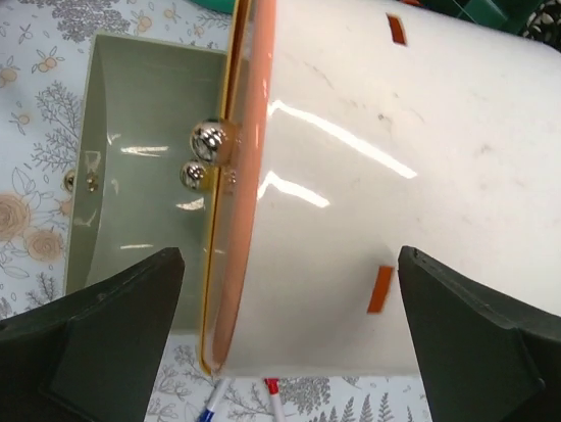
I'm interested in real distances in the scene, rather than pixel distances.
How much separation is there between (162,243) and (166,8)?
9.23 inches

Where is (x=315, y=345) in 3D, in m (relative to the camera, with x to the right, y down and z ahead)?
(0.015, 0.057, 0.170)

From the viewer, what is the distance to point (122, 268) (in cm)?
34.6

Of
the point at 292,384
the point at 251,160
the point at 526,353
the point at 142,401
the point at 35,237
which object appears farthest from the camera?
the point at 292,384

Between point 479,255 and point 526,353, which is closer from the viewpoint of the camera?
point 526,353

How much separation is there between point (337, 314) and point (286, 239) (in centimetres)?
4.0

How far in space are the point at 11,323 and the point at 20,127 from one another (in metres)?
0.35

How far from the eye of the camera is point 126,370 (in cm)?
10.2

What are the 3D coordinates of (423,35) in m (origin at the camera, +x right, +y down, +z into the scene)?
(0.063, -0.077, 0.173)

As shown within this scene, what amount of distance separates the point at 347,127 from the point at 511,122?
7.8cm

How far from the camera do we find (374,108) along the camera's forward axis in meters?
0.15

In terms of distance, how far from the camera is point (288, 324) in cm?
16.1

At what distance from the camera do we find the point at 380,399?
405 mm

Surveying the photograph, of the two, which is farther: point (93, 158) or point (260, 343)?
point (93, 158)

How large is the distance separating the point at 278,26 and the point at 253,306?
107mm

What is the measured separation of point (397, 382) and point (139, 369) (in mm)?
365

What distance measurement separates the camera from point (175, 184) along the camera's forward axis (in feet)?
1.18

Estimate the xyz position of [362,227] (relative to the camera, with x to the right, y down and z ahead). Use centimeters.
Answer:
(3.1, 0.6, 15.2)

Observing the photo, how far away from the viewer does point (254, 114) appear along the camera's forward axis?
0.472 ft

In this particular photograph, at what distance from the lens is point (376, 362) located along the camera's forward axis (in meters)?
0.18

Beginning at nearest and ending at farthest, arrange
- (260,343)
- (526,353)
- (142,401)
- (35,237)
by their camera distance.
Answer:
(526,353) < (142,401) < (260,343) < (35,237)

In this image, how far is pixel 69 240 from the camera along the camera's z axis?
0.27m

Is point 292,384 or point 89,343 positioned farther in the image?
point 292,384
